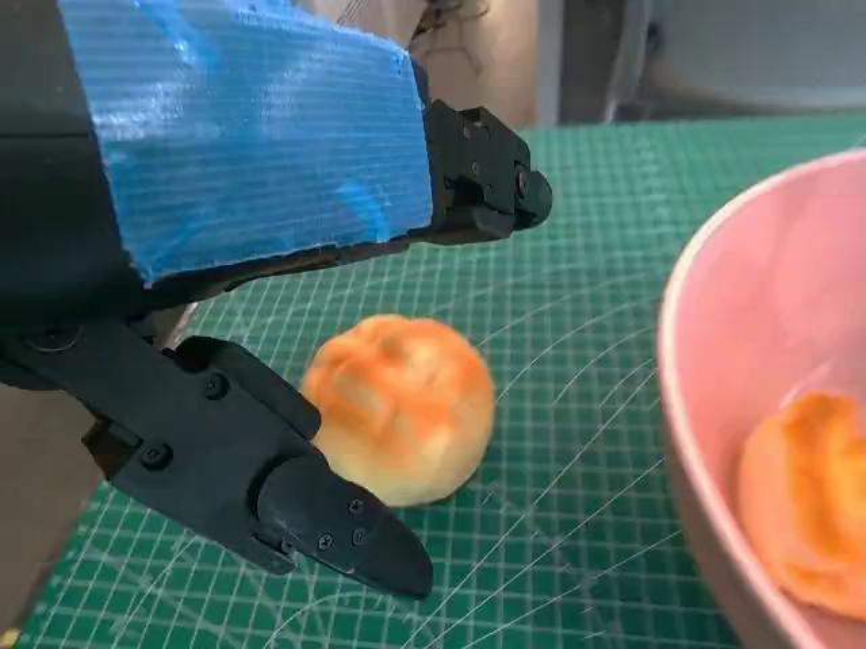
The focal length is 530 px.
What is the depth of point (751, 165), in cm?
32.2
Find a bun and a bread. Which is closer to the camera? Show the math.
Bun: pixel (401, 404), depth ≈ 17.8 cm
Bread: pixel (812, 500), depth ≈ 14.4 cm
Comparison: 14.4 < 17.8
Answer: bread
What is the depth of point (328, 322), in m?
0.276
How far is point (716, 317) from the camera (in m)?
0.172
